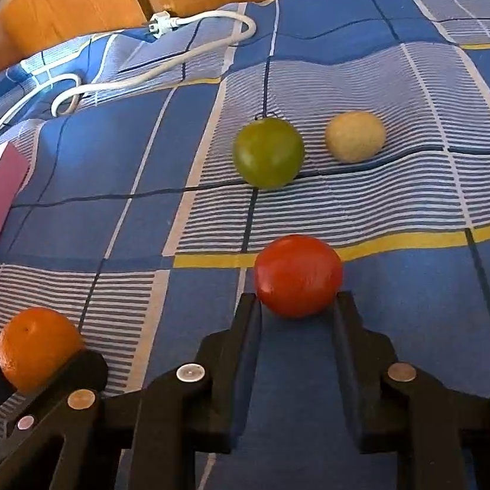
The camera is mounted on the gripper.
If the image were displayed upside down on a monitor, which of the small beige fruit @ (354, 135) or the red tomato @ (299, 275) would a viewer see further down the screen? the small beige fruit
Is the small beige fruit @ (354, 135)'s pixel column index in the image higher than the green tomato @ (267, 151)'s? yes
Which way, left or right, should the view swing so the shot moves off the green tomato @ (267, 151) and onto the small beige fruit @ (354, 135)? right
